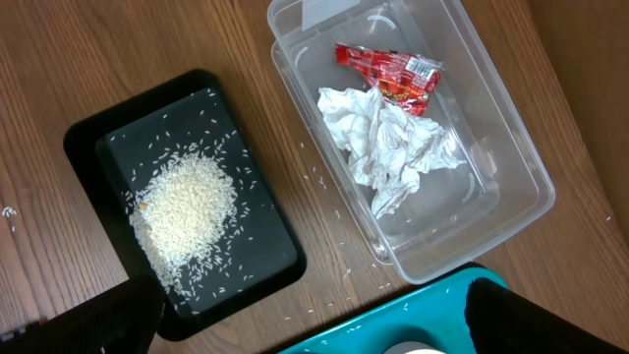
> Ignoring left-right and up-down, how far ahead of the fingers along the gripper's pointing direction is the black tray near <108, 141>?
about 297 mm
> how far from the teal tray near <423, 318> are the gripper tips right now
about 381 mm
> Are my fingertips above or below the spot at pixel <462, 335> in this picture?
above
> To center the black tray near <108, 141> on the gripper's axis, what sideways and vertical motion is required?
left 254 mm, down 58 mm
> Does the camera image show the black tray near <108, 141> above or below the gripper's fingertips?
above
